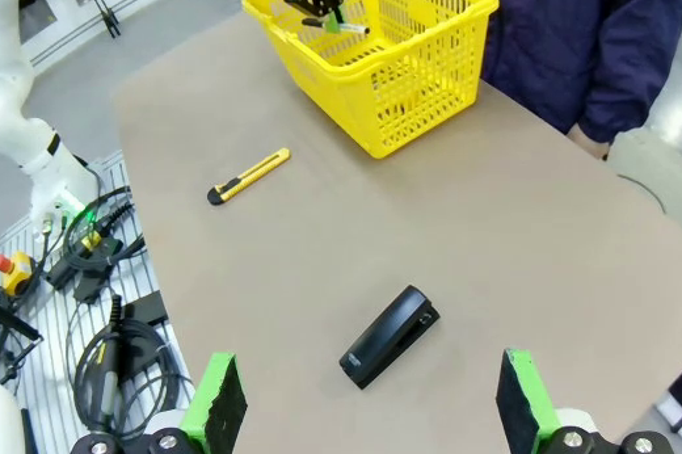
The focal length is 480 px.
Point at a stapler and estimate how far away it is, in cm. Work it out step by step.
Pixel: (391, 337)
Opposite edges: (349, 376), (427, 298)
Apparent size = √((427 − 349)² + (376 − 298)²) = 110 px
Real size ≈ 11.3 cm
Depth = focal length × real size / apparent size = 480 × 11.3 / 110 = 49.3 cm
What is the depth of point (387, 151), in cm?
66.3
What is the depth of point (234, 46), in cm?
100.9
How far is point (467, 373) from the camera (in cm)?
47.0
